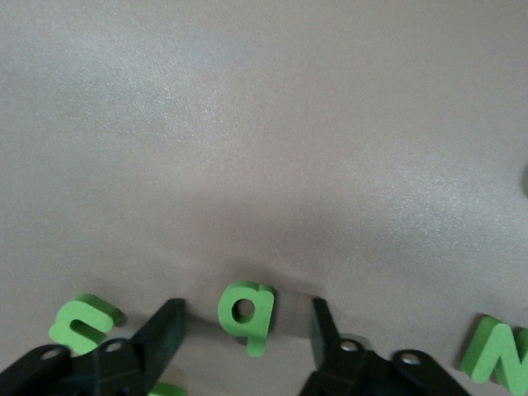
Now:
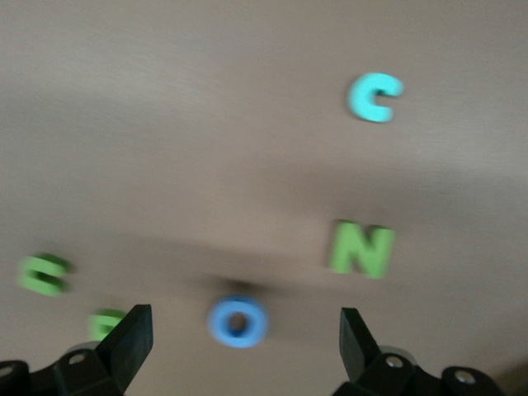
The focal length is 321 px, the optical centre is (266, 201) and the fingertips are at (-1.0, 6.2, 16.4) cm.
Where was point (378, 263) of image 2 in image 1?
[526, 379]
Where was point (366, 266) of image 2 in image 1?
[507, 379]
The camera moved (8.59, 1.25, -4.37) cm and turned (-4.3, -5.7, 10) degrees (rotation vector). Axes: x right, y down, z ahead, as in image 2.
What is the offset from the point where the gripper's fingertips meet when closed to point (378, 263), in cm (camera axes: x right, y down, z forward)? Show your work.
Same point in image 1: (526, 379)
Lens distortion: small
Without the rotation = (526, 379) rotated by (4.3, 5.7, -10) degrees = (601, 311)
Disparity in x = 601 − 378 = 223 px
Pixels from centre = 601 − 266 = 335 px
Depth = (focal length × move right − pixels from centre × move ahead) ÷ disparity = (321 × 8.59 − 335 × (-4.37)) ÷ 223 = (2757.39 − (-1463.95)) ÷ 223 = 4221.34 ÷ 223 = 18.9 cm
Right of the camera = (x − centre x) × depth ÷ focal length = (378 − 266) × 18.9 ÷ 321 = 6.6 cm
Down from the camera = (y − centre y) × depth ÷ focal length = (263 − 201) × 18.9 ÷ 321 = 3.7 cm
Offset = (right, down, depth) − fingertips = (6.6, 3.7, 18.9) − (-1.0, 6.2, 16.4) = (7.6, -2.5, 2.5) cm
Between the fingers? no
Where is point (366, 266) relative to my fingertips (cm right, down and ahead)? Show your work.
Same point in image 1: (507, 379)
Lens distortion: small
Without the rotation = (507, 379) rotated by (4.3, 5.7, -10) degrees = (579, 314)
Disparity in x = 579 − 366 = 213 px
Pixels from centre = 579 − 266 = 313 px
Depth = (focal length × move right − pixels from centre × move ahead) ÷ disparity = (321 × 8.59 − 313 × (-4.37)) ÷ 213 = (2757.39 − (-1367.81)) ÷ 213 = 4125.2 ÷ 213 = 19.4 cm
Right of the camera = (x − centre x) × depth ÷ focal length = (366 − 266) × 19.4 ÷ 321 = 6.0 cm
Down from the camera = (y − centre y) × depth ÷ focal length = (266 − 201) × 19.4 ÷ 321 = 3.9 cm
Offset = (right, down, depth) − fingertips = (6.0, 3.9, 19.4) − (-1.0, 6.2, 16.4) = (7.0, -2.3, 3.0) cm
Between the fingers? no
